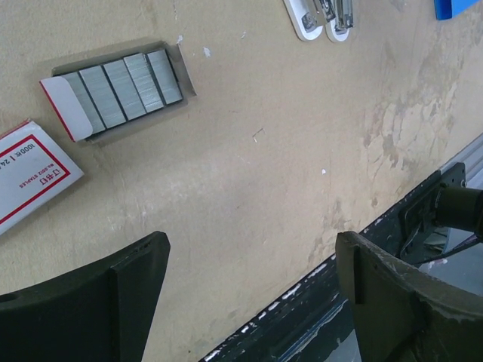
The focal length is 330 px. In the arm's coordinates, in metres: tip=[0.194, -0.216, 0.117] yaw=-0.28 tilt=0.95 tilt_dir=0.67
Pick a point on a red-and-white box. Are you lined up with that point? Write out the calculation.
Red-and-white box: pixel (19, 170)
Going straight down, the gripper lands at: (164, 206)
Gap right in the image ≈ -0.082 m
Gap up in the image ≈ 0.029 m
Image right, in the arm's axes = (cos(yaw), sin(yaw)) = (cos(-0.28), sin(-0.28)) = (0.961, -0.276)
Image up, in the arm's axes = (-sin(yaw), cos(yaw)) = (0.276, 0.961)
Move = gap right * image right + gap up * image up = -0.082 * (0.961, -0.276) + 0.029 * (0.276, 0.961) = (-0.071, 0.051) m
Goal = tip + move = (0.194, -0.216) + (-0.071, 0.051) = (0.123, -0.165) m
Distance to move = sqrt((-0.071)^2 + 0.051^2) = 0.087 m
Lined up (within 0.02 m)? 0.087 >= 0.02, so no
